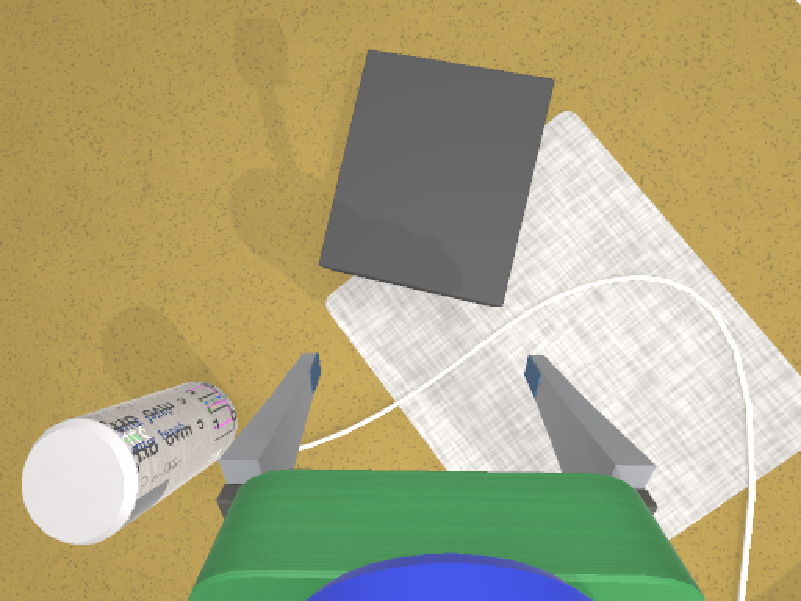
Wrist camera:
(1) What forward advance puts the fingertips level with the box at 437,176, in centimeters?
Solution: about 12.7 cm
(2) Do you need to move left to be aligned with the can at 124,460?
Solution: yes
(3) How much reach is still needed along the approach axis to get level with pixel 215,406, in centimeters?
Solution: about 7.3 cm
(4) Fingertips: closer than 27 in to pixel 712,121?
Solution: yes
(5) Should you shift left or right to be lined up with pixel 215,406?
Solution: left
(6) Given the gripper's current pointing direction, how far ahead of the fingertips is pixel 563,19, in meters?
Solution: about 0.228 m
